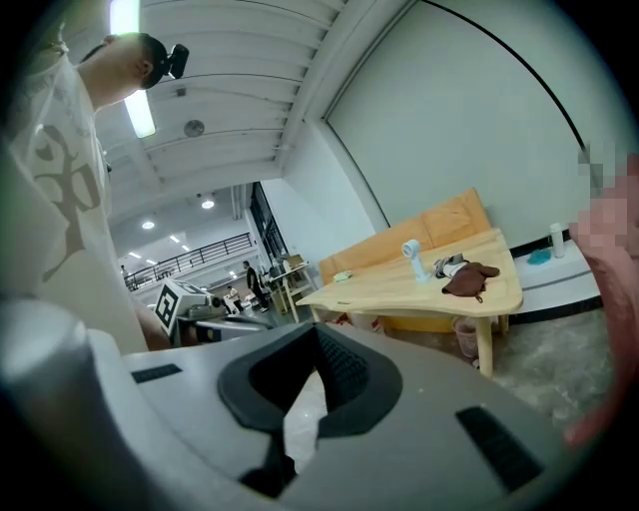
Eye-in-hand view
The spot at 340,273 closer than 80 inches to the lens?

yes

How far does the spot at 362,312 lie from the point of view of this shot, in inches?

26.0 inches from the camera.

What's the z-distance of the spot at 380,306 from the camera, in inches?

The depth is 22.2 inches.

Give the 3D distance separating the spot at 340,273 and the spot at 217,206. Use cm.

562.2 centimeters

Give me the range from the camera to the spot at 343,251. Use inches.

Looks like 68.9 inches.

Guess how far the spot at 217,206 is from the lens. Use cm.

Depth: 487.5 centimeters.

